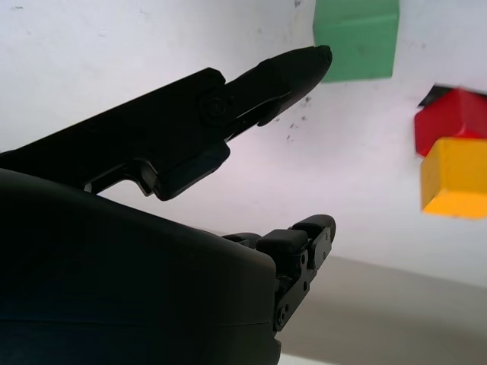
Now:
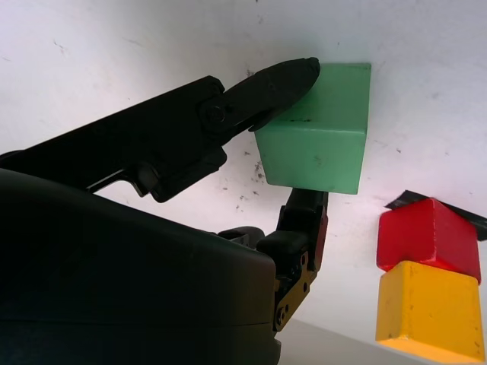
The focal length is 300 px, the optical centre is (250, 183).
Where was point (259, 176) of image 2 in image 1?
[307, 99]
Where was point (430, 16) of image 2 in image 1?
out of view
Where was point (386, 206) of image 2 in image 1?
[419, 105]
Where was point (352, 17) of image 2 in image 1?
out of view
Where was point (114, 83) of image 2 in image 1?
[187, 37]
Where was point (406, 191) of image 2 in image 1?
[434, 86]
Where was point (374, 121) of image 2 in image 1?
[400, 23]
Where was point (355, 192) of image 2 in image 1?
[392, 75]
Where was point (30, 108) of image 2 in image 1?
[115, 78]
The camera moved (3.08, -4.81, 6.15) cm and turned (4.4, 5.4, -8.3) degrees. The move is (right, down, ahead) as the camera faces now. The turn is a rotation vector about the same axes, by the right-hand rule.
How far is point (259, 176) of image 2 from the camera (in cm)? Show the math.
Match in image 1: (307, 99)
Lens distortion: small
Corrected for the turn = (307, 99) rotated by (-4.4, -5.4, 8.3) degrees = (287, 131)
Parallax in y = 131 − 176 = -45 px
Pixels from centre = 131 − 183 = -52 px
Depth = (focal length × move down − pixels from centre × move ahead) ÷ parallax = (300 × (-4.81) − (-52) × 6.15) ÷ (-45) = (-1443 − (-319.8)) ÷ (-45) = -1123.2 ÷ (-45) = 25.0 cm
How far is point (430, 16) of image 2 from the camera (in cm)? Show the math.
Match in image 1: out of view, so can't triangulate
Depth ≈ 12.2 cm
